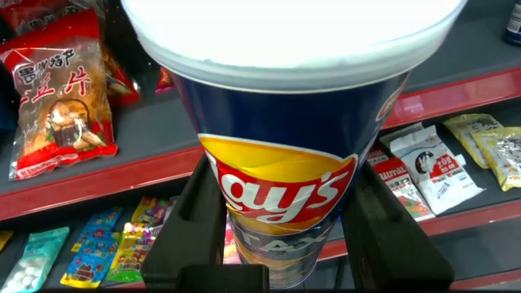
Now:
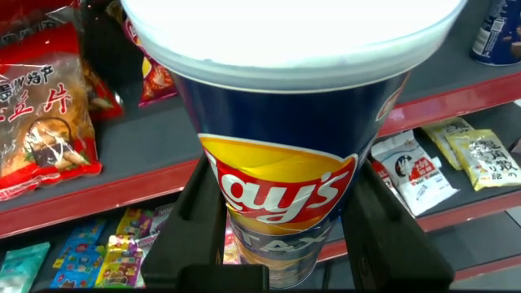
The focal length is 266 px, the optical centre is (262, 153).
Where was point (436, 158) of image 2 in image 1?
[460, 155]
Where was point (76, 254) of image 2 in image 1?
[93, 239]
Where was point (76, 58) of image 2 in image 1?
[96, 43]
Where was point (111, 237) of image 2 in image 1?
[126, 224]
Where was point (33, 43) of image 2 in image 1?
[57, 28]
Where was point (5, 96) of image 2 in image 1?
[29, 79]
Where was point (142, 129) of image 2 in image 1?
[157, 114]
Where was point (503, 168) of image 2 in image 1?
out of view
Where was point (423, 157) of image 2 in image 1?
[446, 154]
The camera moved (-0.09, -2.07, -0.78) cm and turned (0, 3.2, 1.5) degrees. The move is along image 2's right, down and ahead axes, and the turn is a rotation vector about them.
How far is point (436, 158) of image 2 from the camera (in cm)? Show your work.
Match in image 1: (460, 155)
Lens distortion: small
Corrected for the turn = (460, 155) rotated by (0, -3.2, -1.5) degrees = (438, 150)
Shift in y = 150 − 158 = -8 px, too small to triangulate
Depth by eye ≈ 73.0 cm
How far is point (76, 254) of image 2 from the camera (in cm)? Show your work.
Match in image 1: (93, 239)
Lens distortion: small
Corrected for the turn = (93, 239) rotated by (0, -3.2, -1.5) degrees = (74, 247)
Shift in y = 247 − 254 = -7 px, too small to triangulate
Depth by eye ≈ 74.2 cm
